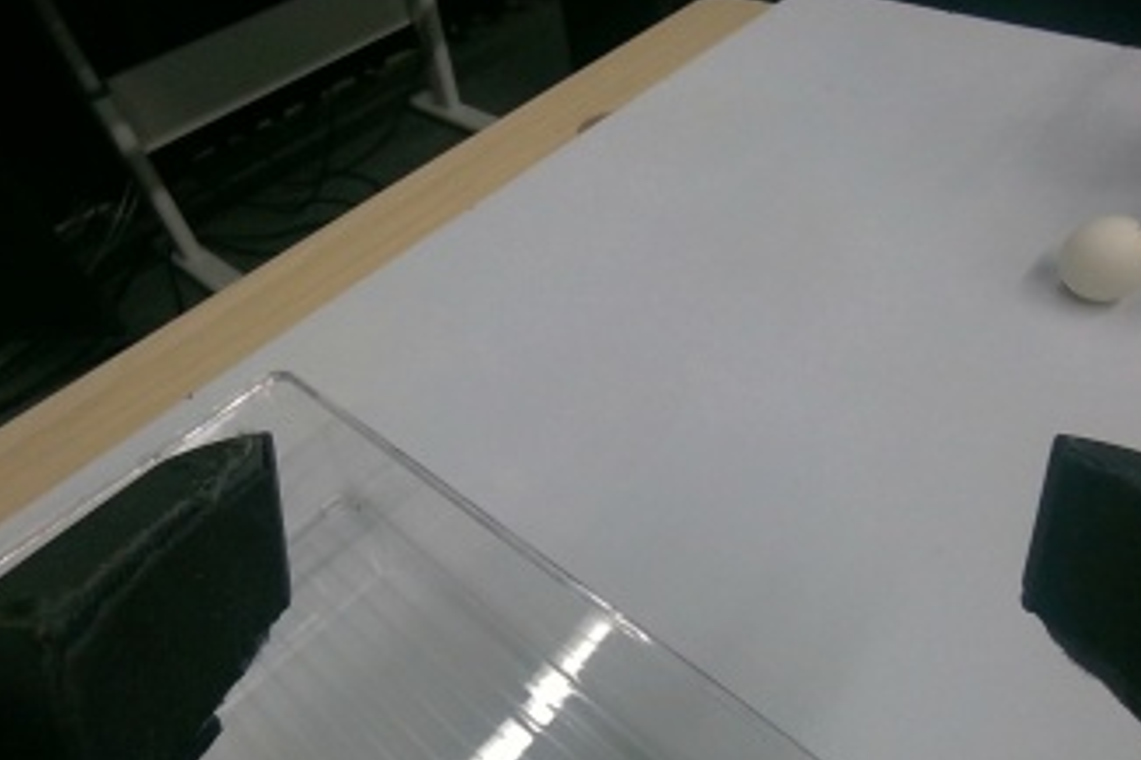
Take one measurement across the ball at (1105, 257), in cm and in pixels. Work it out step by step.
True size ≈ 3.8 cm
Edges: (1092, 223), (1121, 298)
Apparent size = √((1121 - 1092)² + (298 - 223)²) = 80 px
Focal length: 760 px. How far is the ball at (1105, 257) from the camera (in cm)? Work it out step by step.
Depth = focal length × true size / apparent size = 760 × 3.8 / 80 = 36.1 cm
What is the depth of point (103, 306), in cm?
133.4
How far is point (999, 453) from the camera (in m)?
0.32
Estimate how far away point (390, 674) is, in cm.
28.7
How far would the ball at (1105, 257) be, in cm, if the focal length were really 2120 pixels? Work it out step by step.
Depth = focal length × true size / apparent size = 2120 × 3.8 / 80 = 100.7 cm
